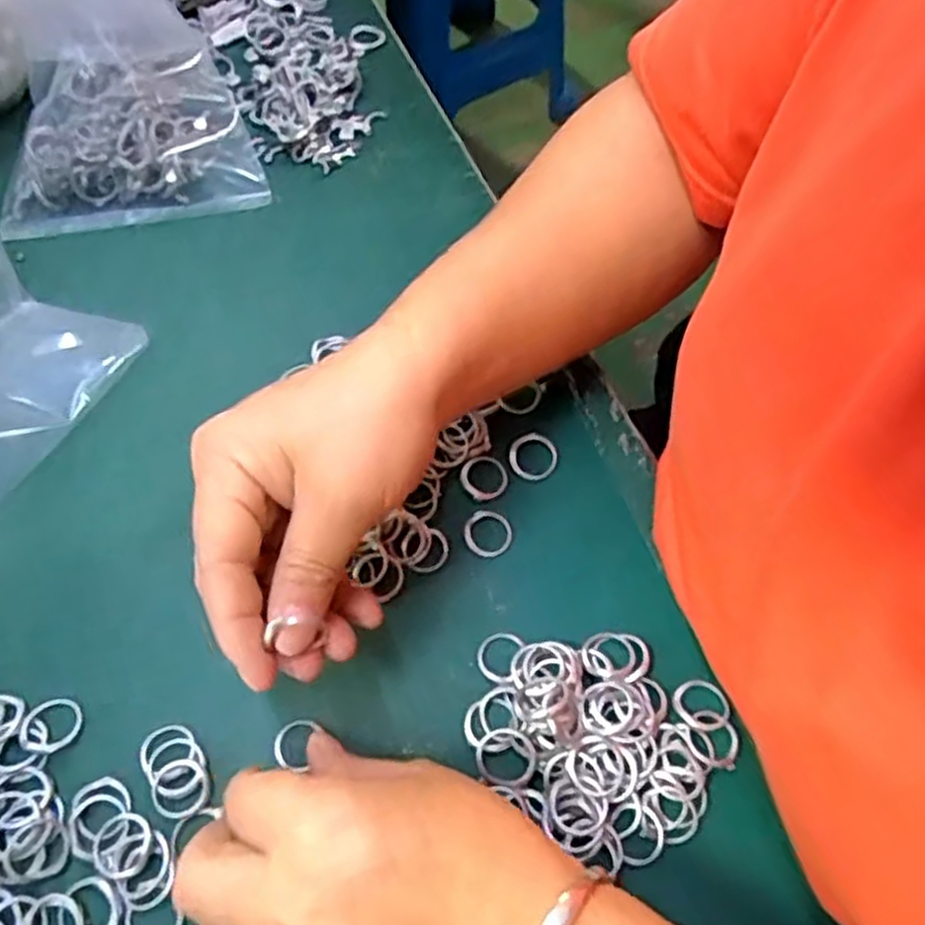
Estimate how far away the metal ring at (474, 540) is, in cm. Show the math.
Opposite edges: (462, 533), (512, 533)
Actual size ≈ 2.2 cm
Apparent size = 512 - 462 = 50 px
Focal length ≈ 780 px
Depth = focal length · actual size / apparent size = 780 · 2.2 / 50 = 34.3 cm
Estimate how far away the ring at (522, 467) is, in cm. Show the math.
Opposite edges: (507, 456), (558, 456)
Actual size ≈ 2.3 cm
Apparent size = 558 - 507 = 51 px
Depth = focal length · actual size / apparent size = 780 · 2.3 / 51 = 35.2 cm
